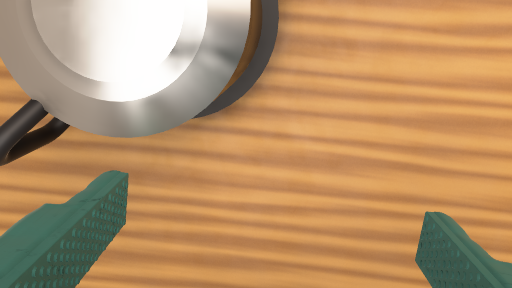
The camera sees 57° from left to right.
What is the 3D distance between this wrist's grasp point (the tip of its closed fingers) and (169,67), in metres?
0.160

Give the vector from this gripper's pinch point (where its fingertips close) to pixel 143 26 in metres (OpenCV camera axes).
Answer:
(-0.083, -0.111, 0.108)

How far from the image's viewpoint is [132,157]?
1.828 feet

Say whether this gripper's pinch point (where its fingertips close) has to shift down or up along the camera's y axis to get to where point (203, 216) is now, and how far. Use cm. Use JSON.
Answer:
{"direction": "down", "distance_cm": 5.6}

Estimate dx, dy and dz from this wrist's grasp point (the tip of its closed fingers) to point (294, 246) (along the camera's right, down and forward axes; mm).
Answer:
(39, 93, 364)

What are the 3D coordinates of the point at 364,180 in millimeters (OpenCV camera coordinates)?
(127, 43, 546)

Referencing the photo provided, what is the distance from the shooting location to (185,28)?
0.317 meters

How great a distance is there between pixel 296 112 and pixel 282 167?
67 millimetres

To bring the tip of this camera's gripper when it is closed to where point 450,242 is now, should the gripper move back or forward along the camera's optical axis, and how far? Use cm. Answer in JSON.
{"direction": "back", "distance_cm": 3.2}

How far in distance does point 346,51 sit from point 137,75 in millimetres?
270

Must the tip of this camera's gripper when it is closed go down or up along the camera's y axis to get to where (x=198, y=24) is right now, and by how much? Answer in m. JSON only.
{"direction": "up", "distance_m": 0.113}

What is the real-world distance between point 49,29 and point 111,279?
1.231 ft

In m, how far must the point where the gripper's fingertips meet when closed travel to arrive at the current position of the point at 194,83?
0.154

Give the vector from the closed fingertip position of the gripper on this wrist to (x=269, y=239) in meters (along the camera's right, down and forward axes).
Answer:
(0.009, 0.084, 0.364)

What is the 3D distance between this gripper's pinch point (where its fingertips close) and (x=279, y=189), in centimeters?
35.0

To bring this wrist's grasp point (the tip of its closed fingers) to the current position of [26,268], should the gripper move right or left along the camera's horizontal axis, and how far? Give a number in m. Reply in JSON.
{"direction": "left", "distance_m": 0.066}

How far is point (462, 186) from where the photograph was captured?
541 mm

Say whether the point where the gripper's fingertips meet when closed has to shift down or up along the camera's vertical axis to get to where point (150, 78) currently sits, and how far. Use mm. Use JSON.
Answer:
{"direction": "up", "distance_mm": 78}

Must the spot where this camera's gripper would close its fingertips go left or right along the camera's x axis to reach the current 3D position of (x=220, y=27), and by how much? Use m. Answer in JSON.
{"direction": "left", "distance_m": 0.032}

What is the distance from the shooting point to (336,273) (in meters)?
0.574
